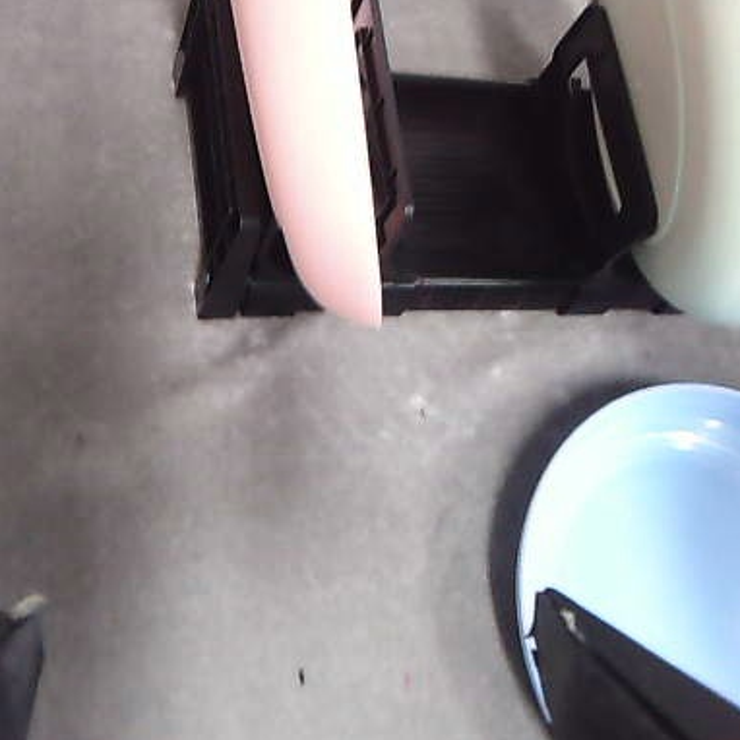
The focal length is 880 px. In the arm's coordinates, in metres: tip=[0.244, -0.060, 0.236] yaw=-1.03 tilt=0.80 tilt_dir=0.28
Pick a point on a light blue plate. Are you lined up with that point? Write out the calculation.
Light blue plate: at (694, 516)
Spot straight below the gripper: (141, 723)
Error right in the picture ≈ 0.240 m
Error up in the picture ≈ 0.090 m
Picture right, in the arm's axes = (cos(yaw), sin(yaw)) = (cos(-1.03), sin(-1.03)) = (0.515, -0.857)
Picture up, in the arm's axes = (-sin(yaw), cos(yaw)) = (0.857, 0.515)
Move = error right × picture right + error up × picture up = 0.240 × (0.515, -0.857) + 0.090 × (0.857, 0.515) = (0.201, -0.159) m
Goal = tip + move = (0.244, -0.060) + (0.201, -0.159) = (0.445, -0.219) m
Length of the move = √(0.201² + (-0.159)²) = 0.256 m
Lined up (within 0.02 m)? 0.256 ≥ 0.02, so no
